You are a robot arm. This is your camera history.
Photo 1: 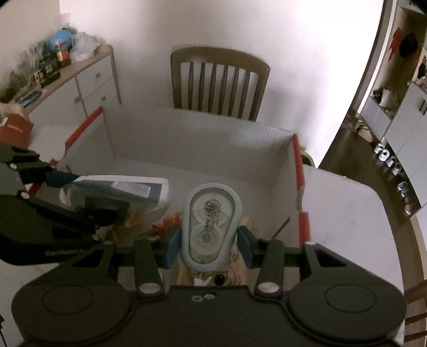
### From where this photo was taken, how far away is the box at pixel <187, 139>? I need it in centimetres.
around 27.5 cm

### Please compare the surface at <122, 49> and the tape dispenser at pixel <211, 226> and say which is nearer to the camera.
the tape dispenser at pixel <211, 226>

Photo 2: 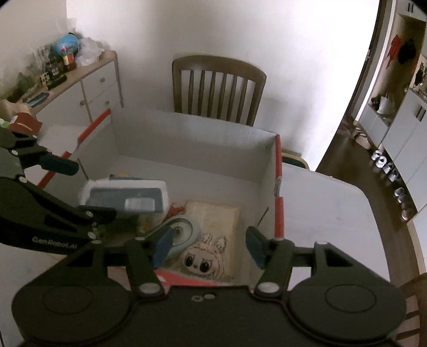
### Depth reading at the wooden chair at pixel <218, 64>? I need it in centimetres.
around 85.8 cm

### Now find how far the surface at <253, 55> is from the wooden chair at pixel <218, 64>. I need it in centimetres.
around 17.2 cm

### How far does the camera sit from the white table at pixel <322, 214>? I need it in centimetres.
around 31.4 cm

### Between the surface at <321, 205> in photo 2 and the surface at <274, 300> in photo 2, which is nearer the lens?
the surface at <274, 300> in photo 2

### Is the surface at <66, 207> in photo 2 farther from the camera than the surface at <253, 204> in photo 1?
nope

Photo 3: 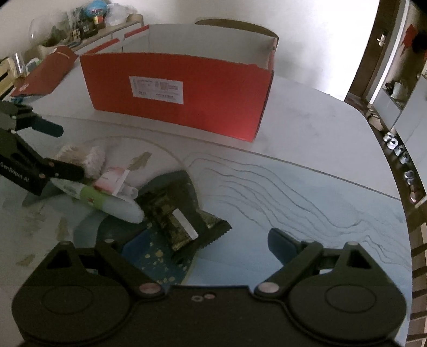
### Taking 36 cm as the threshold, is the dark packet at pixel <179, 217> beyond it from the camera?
nope

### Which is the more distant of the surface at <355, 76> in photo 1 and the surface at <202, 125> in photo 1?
the surface at <355, 76> in photo 1

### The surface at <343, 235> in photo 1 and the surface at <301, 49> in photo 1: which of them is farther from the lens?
the surface at <301, 49> in photo 1

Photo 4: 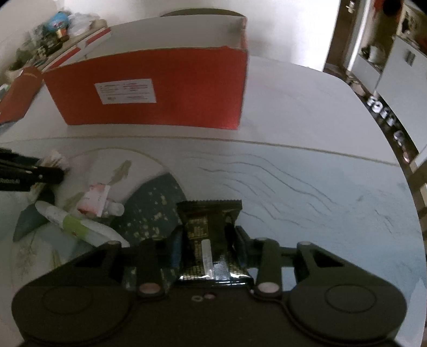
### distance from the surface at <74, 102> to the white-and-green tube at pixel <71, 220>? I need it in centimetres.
around 17.5 cm

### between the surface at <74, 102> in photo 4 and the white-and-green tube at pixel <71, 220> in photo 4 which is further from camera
the surface at <74, 102> in photo 4

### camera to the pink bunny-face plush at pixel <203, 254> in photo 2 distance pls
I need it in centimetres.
around 19.7 cm

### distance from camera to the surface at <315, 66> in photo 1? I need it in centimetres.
around 76.9 cm

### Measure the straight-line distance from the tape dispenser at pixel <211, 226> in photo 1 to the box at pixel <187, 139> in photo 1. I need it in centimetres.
around 16.4 cm

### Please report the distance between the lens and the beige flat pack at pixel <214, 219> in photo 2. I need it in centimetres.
around 26.1 cm

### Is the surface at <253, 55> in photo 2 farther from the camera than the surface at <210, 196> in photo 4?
yep

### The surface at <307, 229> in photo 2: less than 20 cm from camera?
nope

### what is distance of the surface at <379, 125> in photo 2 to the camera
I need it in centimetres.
around 177.3 cm

